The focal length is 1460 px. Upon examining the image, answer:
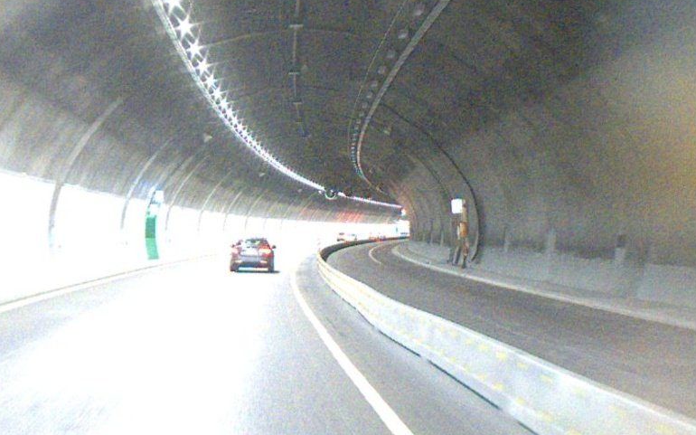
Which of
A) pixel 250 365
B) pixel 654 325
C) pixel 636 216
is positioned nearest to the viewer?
pixel 250 365

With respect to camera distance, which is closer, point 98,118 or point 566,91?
point 566,91

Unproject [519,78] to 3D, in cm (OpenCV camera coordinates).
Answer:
(492, -381, 4246)

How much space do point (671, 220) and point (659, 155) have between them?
151 centimetres

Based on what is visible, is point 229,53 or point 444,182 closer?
point 229,53

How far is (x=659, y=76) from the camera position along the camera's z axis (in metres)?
31.8

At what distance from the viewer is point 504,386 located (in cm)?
1320

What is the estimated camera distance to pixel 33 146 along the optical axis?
41361mm

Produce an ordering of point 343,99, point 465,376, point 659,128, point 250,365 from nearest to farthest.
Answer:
1. point 465,376
2. point 250,365
3. point 659,128
4. point 343,99

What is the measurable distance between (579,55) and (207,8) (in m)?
11.6

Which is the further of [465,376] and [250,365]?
[250,365]

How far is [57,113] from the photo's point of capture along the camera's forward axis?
41.2m

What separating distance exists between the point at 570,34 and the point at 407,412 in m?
22.8

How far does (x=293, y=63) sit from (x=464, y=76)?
432 inches

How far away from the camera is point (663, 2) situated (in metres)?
27.9

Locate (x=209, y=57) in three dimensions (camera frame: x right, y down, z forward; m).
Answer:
(-4.95, -5.44, 51.96)

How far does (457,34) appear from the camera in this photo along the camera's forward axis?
42.9 meters

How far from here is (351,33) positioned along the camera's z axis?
50.0 metres

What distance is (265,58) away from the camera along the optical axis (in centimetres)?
5641

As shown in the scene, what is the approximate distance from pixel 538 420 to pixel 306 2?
108 feet

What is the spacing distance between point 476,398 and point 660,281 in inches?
850

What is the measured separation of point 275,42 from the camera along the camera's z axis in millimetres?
52785

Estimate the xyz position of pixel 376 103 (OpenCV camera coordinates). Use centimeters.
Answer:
(130, -500, 6750)
